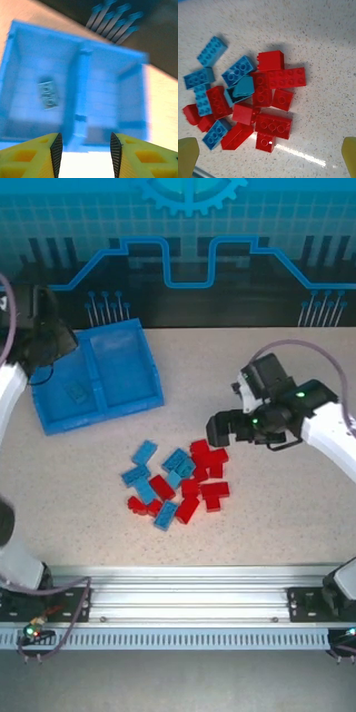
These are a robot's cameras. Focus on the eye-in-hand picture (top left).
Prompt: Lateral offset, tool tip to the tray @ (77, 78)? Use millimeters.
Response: left: 19

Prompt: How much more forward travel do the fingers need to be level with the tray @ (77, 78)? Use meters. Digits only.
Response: 0.211

